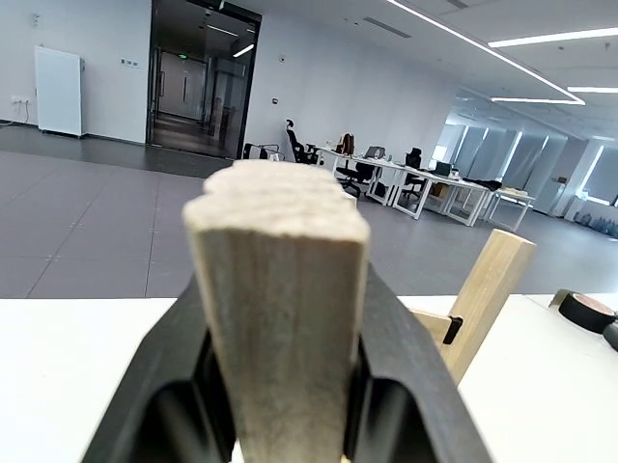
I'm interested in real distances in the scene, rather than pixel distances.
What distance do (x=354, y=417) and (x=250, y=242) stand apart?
4.3 centimetres

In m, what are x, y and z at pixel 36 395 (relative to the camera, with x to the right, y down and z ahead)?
(-0.241, 0.138, 0.258)

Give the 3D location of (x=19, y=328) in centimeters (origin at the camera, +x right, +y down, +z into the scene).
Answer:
(-31.3, 9.5, 31.7)

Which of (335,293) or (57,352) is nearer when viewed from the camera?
(335,293)

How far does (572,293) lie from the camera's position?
76.3 centimetres

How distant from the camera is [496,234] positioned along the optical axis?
26.2cm

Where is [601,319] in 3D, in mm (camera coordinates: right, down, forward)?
(683, 179, 669)

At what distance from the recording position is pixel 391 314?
63mm

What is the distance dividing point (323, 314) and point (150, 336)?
37 mm

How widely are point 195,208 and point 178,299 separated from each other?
2.9 centimetres

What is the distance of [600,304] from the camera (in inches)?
28.72

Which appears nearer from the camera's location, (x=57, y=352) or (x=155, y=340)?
(x=155, y=340)

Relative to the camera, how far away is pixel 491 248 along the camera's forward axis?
0.265 m

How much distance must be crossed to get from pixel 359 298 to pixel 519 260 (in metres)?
0.260

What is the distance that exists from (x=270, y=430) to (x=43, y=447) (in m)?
0.280

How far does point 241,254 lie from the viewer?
0.157 feet

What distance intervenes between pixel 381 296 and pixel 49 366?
14.44 inches

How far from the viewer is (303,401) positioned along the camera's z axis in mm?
61

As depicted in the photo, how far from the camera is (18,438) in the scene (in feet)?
0.732

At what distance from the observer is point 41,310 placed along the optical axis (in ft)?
1.142
